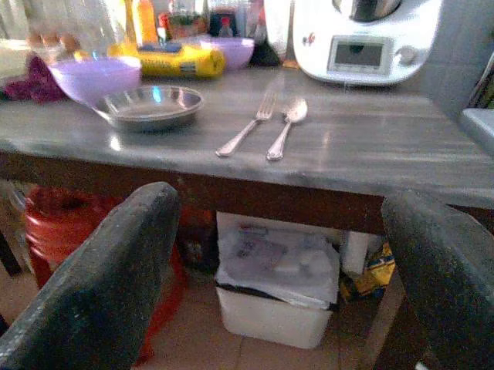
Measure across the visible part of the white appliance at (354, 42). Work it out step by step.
Real size ≈ 27.0 cm
Edge pixels: (293, 42), (432, 42)
Apparent size = 432 - 293 = 139 px
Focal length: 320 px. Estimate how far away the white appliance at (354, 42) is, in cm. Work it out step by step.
Depth = focal length · real size / apparent size = 320 · 27.0 / 139 = 62.2 cm
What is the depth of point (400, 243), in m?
0.089
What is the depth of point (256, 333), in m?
0.908
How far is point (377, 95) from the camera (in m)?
0.611
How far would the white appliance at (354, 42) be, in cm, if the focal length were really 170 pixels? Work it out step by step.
Depth = focal length · real size / apparent size = 170 · 27.0 / 139 = 33.0 cm
